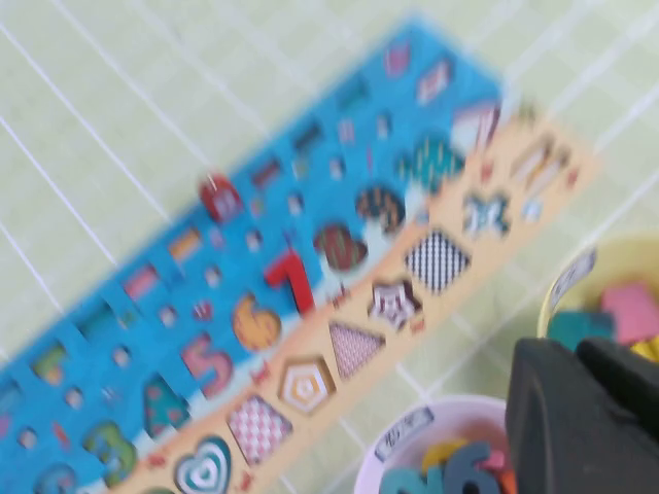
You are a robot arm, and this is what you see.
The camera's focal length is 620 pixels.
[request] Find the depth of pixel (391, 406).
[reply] Its depth is about 38.5 cm.
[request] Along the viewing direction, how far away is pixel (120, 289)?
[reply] Roughly 44.5 cm.
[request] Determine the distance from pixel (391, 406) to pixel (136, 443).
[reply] ~16.3 cm
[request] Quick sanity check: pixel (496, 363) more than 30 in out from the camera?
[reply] No.
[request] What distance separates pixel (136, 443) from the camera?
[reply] Its depth is about 40.0 cm.
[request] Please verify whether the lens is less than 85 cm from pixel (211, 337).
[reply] Yes.
